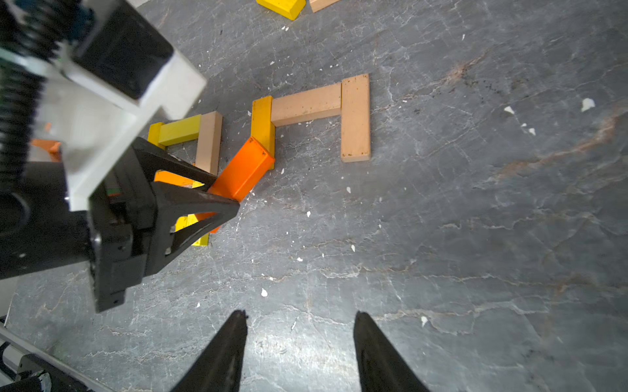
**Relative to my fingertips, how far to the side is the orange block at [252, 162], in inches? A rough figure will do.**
It comes to 2 inches left.

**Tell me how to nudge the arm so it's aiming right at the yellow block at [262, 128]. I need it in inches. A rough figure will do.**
About 2 inches left and 1 inch up.

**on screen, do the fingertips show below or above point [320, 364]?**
In the picture, the fingertips are above point [320, 364].

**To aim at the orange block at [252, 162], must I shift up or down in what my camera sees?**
Needs to go up.

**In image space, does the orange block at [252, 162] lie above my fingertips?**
Yes.

